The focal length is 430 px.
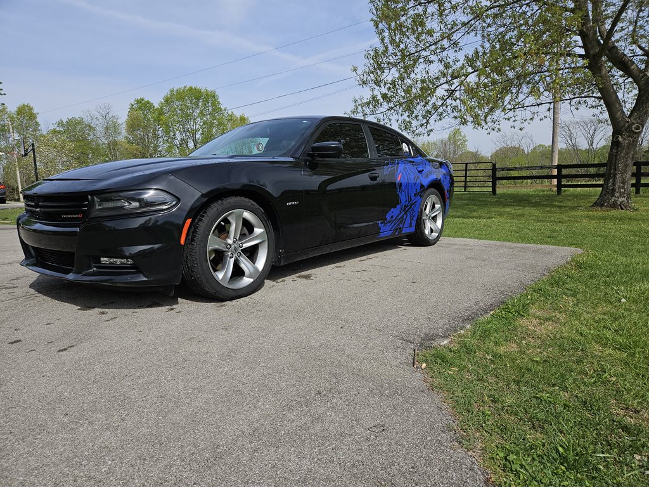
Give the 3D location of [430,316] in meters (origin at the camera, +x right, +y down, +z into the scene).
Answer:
(0.71, 0.49, 2.93)

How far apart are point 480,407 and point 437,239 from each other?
421 cm

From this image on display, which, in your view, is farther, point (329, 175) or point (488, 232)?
point (488, 232)

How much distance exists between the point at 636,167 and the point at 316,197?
1647 cm

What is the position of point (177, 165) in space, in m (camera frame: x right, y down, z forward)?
(-1.07, -0.57, 3.18)

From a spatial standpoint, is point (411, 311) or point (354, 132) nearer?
point (411, 311)

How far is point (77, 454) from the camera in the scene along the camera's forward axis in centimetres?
151

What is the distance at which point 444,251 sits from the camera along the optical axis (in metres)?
5.32

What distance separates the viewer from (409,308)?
3.10 metres

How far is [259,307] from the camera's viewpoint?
10.3ft

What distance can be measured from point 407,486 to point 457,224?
7.76m

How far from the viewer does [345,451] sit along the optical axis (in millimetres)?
1524

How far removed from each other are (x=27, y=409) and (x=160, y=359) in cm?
61

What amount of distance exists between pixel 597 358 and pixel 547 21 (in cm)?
937

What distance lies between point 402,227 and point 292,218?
1928mm

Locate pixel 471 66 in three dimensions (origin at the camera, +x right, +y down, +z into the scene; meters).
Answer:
(3.62, -4.38, 10.73)

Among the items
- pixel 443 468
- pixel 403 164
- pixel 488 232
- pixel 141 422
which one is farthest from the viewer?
pixel 488 232

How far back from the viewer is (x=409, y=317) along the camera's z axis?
2916 millimetres

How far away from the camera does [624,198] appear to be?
35.6ft

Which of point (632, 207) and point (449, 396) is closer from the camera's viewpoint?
point (449, 396)

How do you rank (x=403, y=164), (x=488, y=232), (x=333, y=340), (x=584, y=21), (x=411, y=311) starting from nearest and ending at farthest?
(x=333, y=340) < (x=411, y=311) < (x=403, y=164) < (x=488, y=232) < (x=584, y=21)

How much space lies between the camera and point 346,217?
423 centimetres

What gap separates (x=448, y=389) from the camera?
193cm
